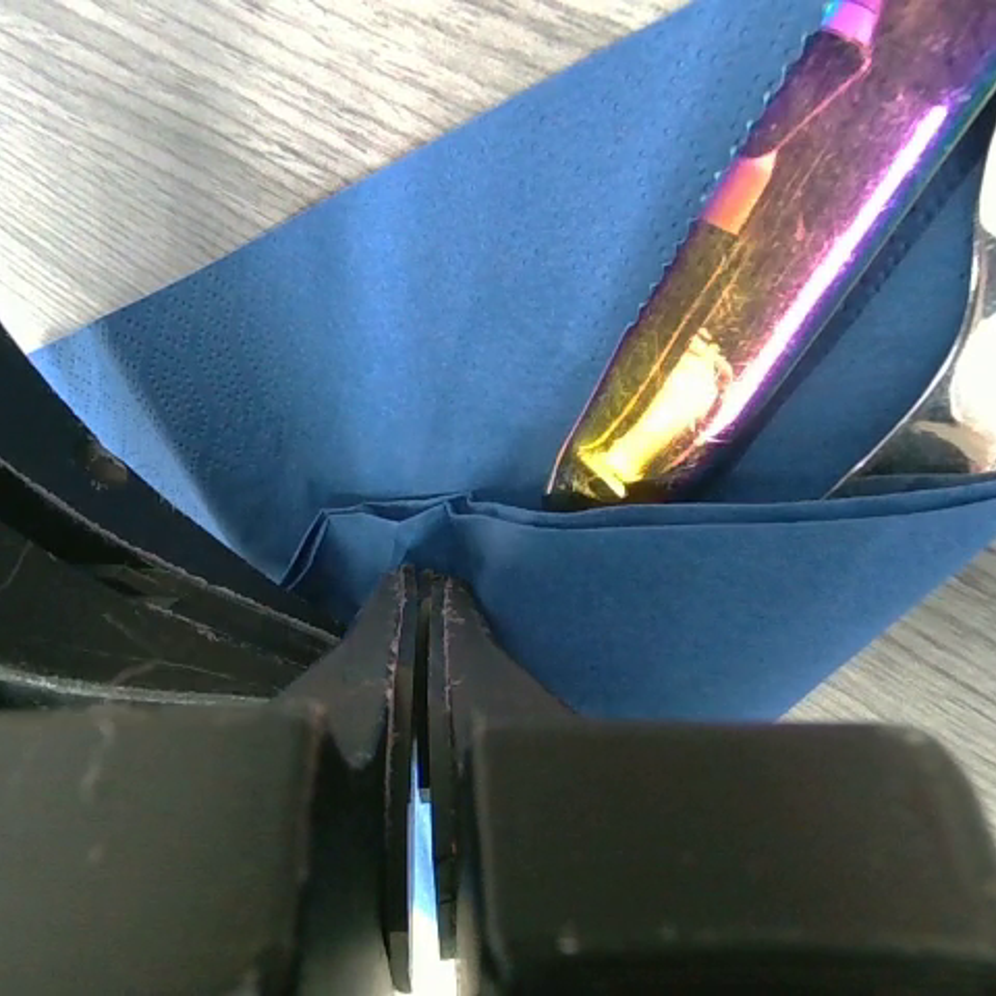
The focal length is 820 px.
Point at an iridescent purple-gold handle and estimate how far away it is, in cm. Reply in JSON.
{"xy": [893, 77], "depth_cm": 7.7}
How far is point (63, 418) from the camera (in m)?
0.124
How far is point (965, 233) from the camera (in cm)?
8.2
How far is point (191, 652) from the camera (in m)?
0.126
